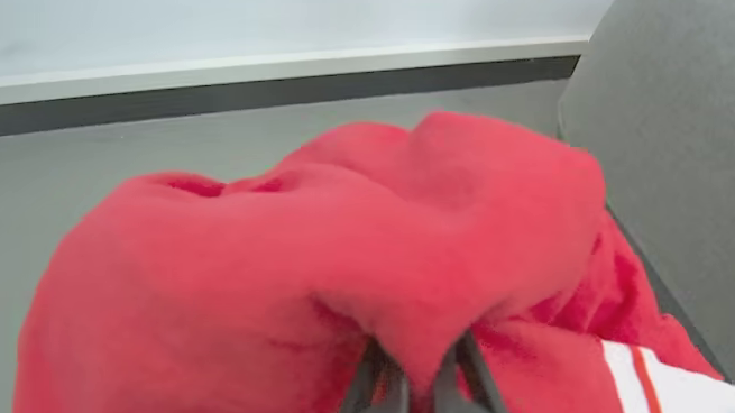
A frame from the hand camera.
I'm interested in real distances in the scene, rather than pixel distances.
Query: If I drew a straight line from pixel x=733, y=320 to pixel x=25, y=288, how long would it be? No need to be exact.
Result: 25 in
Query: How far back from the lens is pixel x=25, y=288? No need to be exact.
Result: 20 in
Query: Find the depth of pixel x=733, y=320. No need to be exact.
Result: 16 in
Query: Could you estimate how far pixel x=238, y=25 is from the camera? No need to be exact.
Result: 25 in
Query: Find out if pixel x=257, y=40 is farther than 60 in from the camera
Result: no
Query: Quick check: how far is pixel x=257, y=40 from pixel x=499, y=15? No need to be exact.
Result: 12 in
